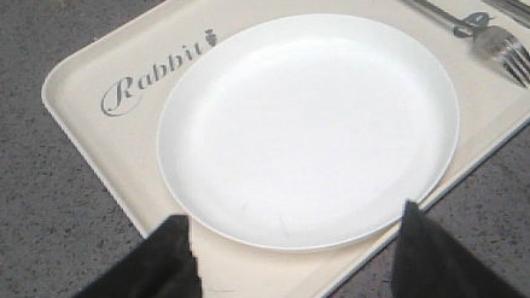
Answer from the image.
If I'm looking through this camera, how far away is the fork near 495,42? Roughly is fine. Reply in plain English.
Estimated at 38 cm.
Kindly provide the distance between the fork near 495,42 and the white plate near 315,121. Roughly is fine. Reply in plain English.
About 13 cm apart.
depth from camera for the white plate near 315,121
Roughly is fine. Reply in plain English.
That's 38 cm.
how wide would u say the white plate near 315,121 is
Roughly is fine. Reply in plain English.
Maybe 18 cm.
